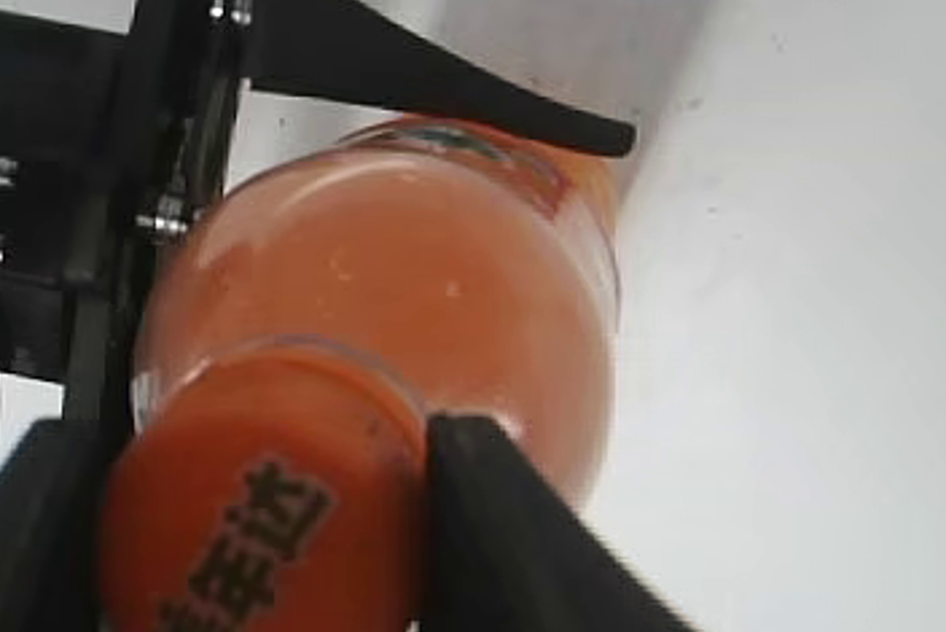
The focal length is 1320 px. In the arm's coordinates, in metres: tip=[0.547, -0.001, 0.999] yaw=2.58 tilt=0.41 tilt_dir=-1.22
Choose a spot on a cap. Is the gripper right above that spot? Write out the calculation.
Cap: at (262, 558)
Spot straight below the gripper: (267, 518)
Error right in the image ≈ 0.005 m
Error up in the image ≈ 0.003 m
Image right, in the arm's axes = (cos(yaw), sin(yaw)) = (cos(2.58), sin(2.58)) = (-0.846, 0.533)
Image up, in the arm's axes = (-sin(yaw), cos(yaw)) = (-0.533, -0.846)
Move = error right × image right + error up × image up = 0.005 × (-0.846, 0.533) + 0.003 × (-0.533, -0.846) = (-0.006, 0.000) m
Target = tip + move = (0.547, -0.001) + (-0.006, 0.000) = (0.541, -0.001) m
Distance to move = √((-0.006)² + 0.000²) = 0.006 m
Lined up (within 0.02 m)? 0.006 < 0.02, so yes
